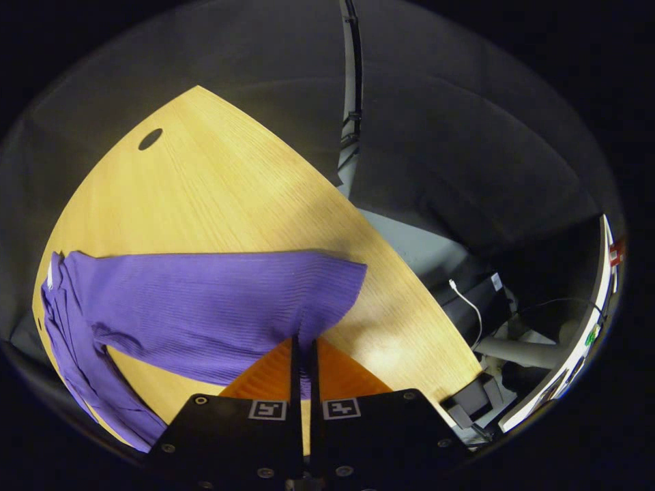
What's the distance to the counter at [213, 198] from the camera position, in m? 0.183
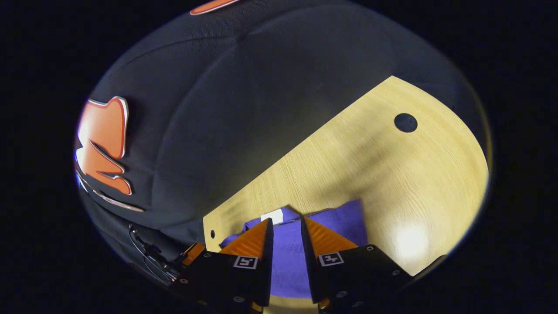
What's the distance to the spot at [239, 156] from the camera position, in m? 0.336
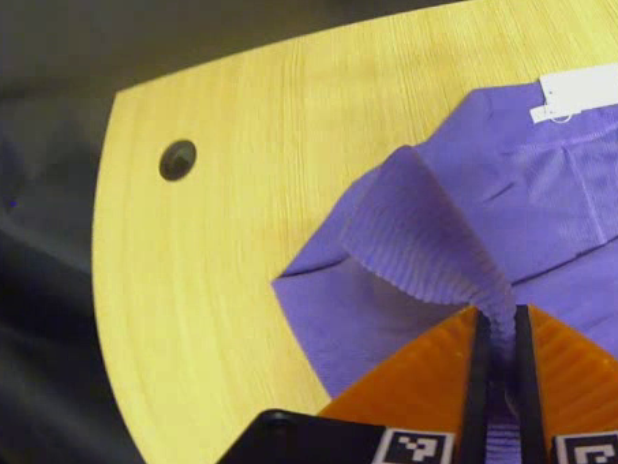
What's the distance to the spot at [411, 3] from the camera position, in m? 0.427
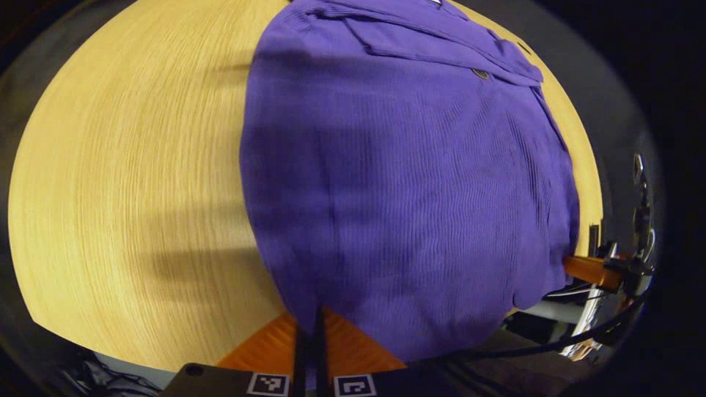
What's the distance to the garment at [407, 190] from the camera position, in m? 0.155
